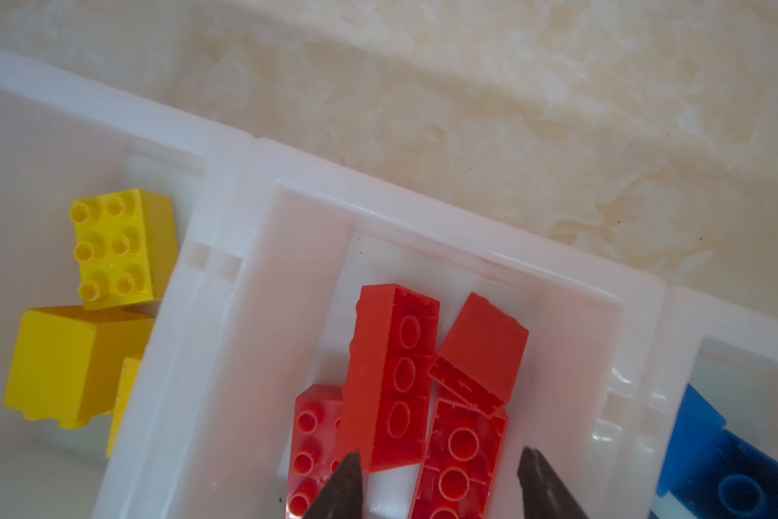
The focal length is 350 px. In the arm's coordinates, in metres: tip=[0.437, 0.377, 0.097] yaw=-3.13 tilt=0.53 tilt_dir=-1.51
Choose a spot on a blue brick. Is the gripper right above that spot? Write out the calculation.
Blue brick: pixel (699, 423)
Going straight down, the gripper lands at: (439, 409)
Offset right in the image ≈ 0.102 m
Offset up in the image ≈ -0.003 m
Image right, in the arm's axes = (cos(yaw), sin(yaw)) = (cos(-3.13), sin(-3.13)) = (-1.000, -0.012)
Image up, in the arm's axes = (-sin(yaw), cos(yaw)) = (0.012, -1.000)
Move = offset right × image right + offset up × image up = 0.102 × (-1.000, -0.012) + (-0.003) × (0.012, -1.000) = (-0.102, 0.002) m
New position = tip + move = (0.437, 0.377) + (-0.102, 0.002) = (0.335, 0.379) m
Distance to move = √((-0.102)² + 0.002²) = 0.102 m
Lined up (within 0.02 m)? 0.102 ≥ 0.02, so no
